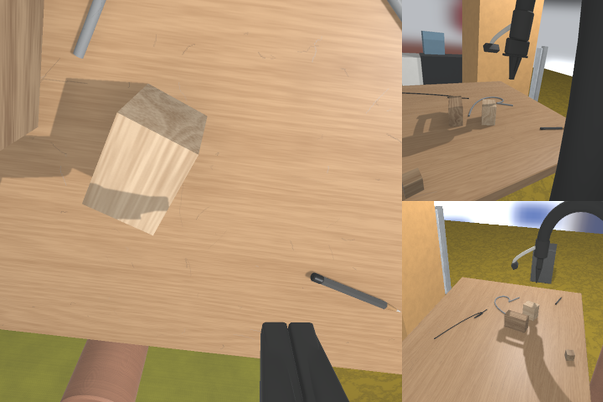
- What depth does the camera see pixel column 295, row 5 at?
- Approximately 18.2 cm.
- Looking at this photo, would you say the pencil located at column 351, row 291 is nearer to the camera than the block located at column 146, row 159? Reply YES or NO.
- NO.
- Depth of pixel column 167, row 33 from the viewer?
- 19.5 cm, roughly.
